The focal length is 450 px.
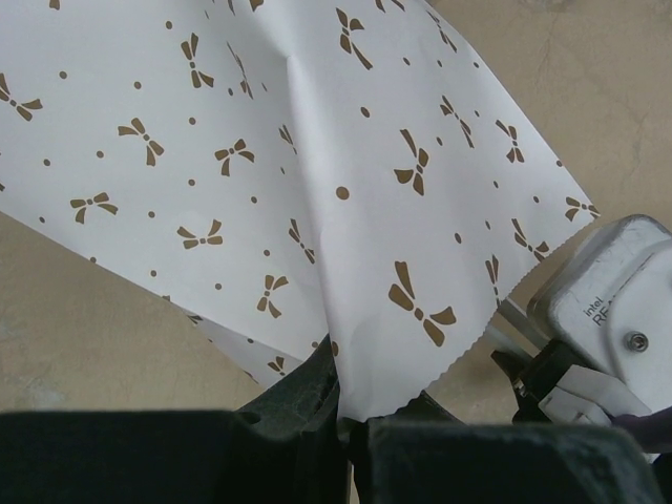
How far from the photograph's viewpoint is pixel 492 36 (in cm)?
32.0

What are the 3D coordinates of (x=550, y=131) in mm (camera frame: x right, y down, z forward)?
(158, -88, 317)

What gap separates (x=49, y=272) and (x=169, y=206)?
5.81 inches

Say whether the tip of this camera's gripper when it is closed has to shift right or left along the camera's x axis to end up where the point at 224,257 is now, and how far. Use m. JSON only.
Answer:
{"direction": "left", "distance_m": 0.056}

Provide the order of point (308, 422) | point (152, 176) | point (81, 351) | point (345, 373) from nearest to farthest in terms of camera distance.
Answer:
point (308, 422) → point (345, 373) → point (152, 176) → point (81, 351)

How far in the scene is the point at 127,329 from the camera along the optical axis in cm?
30.8

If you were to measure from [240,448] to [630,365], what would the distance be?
108 millimetres

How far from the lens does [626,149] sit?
1.043ft

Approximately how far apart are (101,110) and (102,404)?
0.189 meters

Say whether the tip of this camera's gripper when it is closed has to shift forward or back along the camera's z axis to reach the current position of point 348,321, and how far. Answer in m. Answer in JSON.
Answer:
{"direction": "back", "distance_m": 0.051}

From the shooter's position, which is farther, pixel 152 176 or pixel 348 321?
pixel 152 176

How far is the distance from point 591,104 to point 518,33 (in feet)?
0.250

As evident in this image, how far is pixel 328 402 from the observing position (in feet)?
0.270

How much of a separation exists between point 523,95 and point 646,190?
11.8cm

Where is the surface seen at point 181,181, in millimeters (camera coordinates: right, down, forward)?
(-69, -32, 212)

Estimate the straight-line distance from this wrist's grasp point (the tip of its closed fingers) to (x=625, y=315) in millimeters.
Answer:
78

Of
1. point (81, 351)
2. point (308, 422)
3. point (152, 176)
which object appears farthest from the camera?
point (81, 351)

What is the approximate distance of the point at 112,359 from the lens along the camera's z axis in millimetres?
307

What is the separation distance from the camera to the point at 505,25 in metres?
0.320

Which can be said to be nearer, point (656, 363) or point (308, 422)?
point (308, 422)

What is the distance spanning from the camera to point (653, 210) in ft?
1.037

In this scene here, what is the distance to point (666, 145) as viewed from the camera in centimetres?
31.8

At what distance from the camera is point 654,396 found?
4.12 inches

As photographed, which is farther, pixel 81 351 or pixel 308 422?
pixel 81 351

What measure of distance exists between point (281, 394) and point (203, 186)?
14.3 cm

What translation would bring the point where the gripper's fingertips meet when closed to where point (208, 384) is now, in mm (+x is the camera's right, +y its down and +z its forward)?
(-91, 62, 159)

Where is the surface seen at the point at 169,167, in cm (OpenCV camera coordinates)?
(-7.5, -3.8, 21.3)
